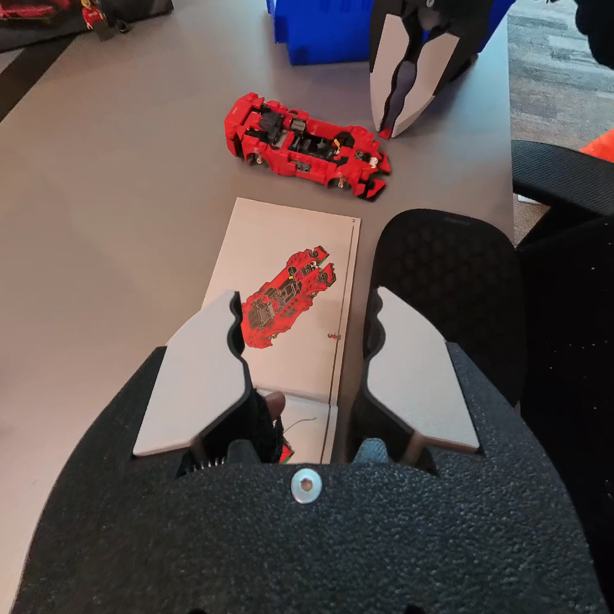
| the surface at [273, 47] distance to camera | 34.6 cm |
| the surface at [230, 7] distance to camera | 37.3 cm |
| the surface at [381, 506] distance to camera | 4.7 cm |
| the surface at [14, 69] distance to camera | 31.4 cm |
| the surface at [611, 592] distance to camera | 14.2 cm |
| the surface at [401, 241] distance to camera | 23.1 cm |
